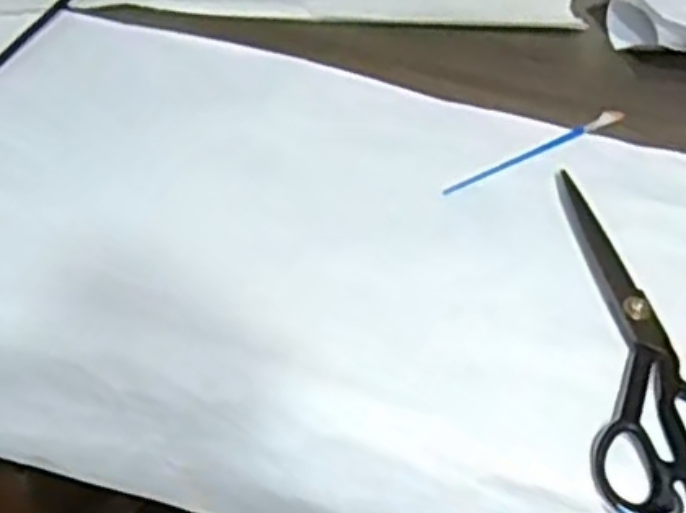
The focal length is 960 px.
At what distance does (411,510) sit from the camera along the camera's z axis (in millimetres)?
534

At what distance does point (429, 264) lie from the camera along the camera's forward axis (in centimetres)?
61.8

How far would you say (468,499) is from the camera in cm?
53.1

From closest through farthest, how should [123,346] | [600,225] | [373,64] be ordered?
[123,346], [600,225], [373,64]

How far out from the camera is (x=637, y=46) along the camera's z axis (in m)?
0.739

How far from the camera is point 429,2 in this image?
2.568 feet

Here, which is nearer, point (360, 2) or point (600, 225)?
point (600, 225)

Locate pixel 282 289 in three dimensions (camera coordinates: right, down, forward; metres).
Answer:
(-0.038, 0.020, 0.601)

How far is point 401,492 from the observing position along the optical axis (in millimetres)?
532

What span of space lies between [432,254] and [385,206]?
0.047 meters

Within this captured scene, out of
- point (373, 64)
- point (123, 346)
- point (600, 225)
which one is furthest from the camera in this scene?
point (373, 64)

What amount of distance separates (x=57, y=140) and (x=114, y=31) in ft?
0.386

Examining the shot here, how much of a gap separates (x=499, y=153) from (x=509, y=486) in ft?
0.771

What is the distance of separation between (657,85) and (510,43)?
0.382ft

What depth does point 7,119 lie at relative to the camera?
2.146 feet

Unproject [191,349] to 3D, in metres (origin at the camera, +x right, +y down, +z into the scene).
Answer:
(-0.089, 0.054, 0.565)

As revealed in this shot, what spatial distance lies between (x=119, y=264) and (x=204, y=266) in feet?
0.171

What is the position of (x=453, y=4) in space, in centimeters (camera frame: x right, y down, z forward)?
(9.1, -20.7, 78.0)

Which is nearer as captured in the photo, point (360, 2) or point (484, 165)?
point (484, 165)

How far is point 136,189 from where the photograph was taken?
24.99 inches

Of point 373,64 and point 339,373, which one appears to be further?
point 373,64

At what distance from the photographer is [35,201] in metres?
0.616

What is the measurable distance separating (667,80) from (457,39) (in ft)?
0.535
